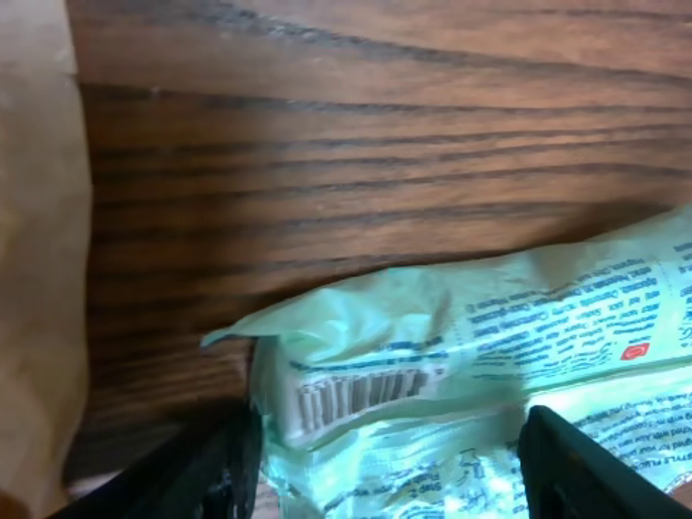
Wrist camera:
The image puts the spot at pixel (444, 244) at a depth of 102 millimetres.
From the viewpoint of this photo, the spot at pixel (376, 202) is 94 millimetres away.
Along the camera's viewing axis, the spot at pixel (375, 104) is 88 millimetres out.
